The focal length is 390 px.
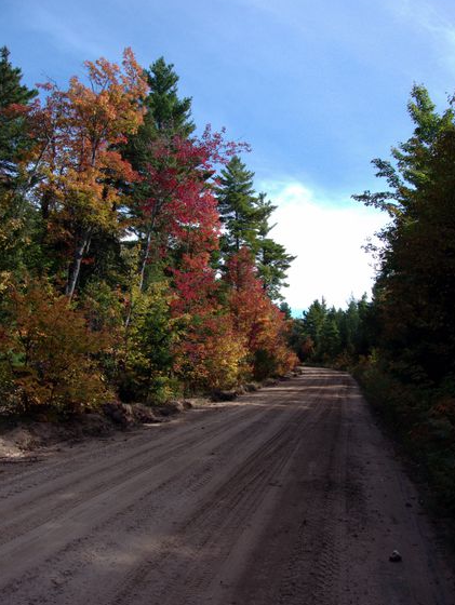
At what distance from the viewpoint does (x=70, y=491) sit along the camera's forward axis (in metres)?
5.40

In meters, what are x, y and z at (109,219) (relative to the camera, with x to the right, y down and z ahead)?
(-4.68, -3.29, 15.54)

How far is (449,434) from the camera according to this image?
6329mm

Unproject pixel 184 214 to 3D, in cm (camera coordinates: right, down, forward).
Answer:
(-179, -364, 1621)

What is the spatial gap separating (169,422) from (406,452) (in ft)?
20.3

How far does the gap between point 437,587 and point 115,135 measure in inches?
641

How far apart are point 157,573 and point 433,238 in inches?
305

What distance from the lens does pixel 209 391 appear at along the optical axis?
18535 mm

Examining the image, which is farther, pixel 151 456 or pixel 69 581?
pixel 151 456

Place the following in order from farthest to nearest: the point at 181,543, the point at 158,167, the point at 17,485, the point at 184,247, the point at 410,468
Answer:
the point at 184,247 → the point at 158,167 → the point at 410,468 → the point at 17,485 → the point at 181,543

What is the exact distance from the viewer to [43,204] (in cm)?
2166

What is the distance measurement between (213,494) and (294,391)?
1784cm

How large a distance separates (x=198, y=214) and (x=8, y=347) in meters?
10.3

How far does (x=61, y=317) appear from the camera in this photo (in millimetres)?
8954

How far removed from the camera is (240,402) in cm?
1691

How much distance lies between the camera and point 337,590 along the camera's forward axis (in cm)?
334

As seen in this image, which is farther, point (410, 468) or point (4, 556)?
point (410, 468)

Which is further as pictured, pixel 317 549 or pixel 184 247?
pixel 184 247

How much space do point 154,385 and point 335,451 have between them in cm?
691

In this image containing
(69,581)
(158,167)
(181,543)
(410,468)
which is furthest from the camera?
(158,167)

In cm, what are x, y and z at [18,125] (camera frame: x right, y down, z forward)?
(-1290, -1094, 2406)

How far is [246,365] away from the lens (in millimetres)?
24435

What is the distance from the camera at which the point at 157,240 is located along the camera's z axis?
1930cm
